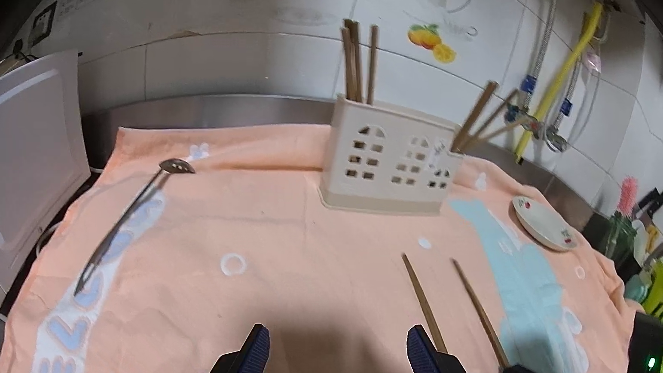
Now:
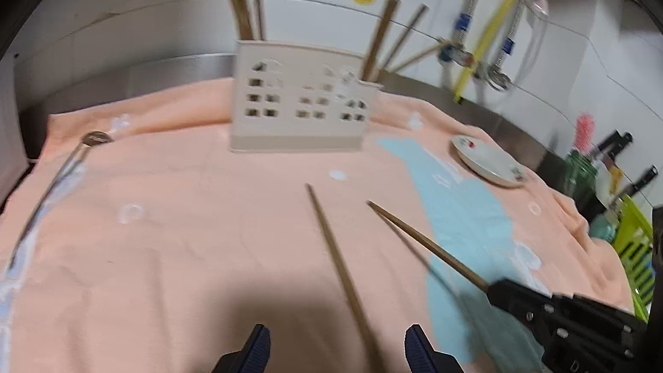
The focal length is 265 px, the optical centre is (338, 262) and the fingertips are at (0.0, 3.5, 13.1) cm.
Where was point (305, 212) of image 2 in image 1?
[405, 284]
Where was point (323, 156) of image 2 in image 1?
[409, 220]
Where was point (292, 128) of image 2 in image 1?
[385, 191]
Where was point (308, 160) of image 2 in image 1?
[396, 224]
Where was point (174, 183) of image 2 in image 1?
[276, 237]
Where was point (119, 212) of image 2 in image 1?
[220, 260]
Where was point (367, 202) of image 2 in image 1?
[451, 274]
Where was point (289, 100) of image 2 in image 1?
[386, 165]
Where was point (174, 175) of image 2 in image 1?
[274, 228]
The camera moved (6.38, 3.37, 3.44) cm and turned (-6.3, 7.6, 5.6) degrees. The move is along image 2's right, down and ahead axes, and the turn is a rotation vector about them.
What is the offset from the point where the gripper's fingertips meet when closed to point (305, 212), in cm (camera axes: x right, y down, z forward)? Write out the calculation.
In image 1: (405, 284)
Lens distortion: small
Corrected for the turn = (405, 284) rotated by (6.3, -7.6, -5.6) degrees = (369, 250)
Disparity in x = 369 - 305 = 64 px
Pixels from centre = 369 - 338 = 31 px
Depth = (focal length × move right - pixels from centre × move ahead) / disparity = (265 × 6.38 - 31 × 3.44) / 64 = (1690.7 - 106.64) / 64 = 1584.06 / 64 = 24.8 cm
Right of the camera = (x - centre x) × depth / focal length = (305 - 338) × 24.8 / 265 = -3.1 cm
Down from the camera = (y - centre y) × depth / focal length = (212 - 262) × 24.8 / 265 = -4.7 cm
From the fingertips = (right, down, depth) - fingertips = (-3.1, -4.7, 24.8) - (0.0, 3.5, 13.1) = (-3.1, -8.2, 11.7) cm
Between the fingers? no
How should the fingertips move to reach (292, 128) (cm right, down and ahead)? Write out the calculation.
In image 1: (385, 191)
Lens distortion: too large to triangulate
Depth by eye ≈ 29.8 cm
Right of the camera ≈ -5.7 cm
Down from the camera ≈ -16.7 cm
From the fingertips = (right, down, depth) - fingertips = (-5.7, -16.7, 29.8) - (0.0, 3.5, 13.1) = (-5.7, -20.2, 16.7) cm
Between the fingers? no
